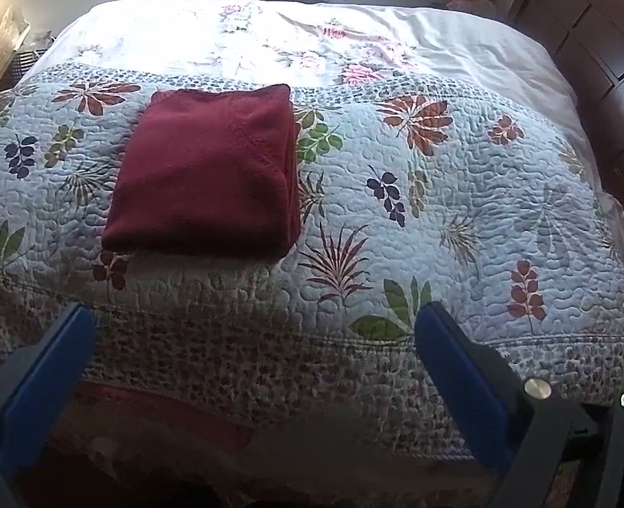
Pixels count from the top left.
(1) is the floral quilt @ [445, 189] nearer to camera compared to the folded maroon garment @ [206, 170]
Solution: no
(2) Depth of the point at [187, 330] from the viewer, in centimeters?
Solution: 47.9 centimeters
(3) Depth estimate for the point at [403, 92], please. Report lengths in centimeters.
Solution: 71.5 centimeters
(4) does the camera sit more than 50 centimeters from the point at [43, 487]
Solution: yes
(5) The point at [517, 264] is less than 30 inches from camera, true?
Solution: yes
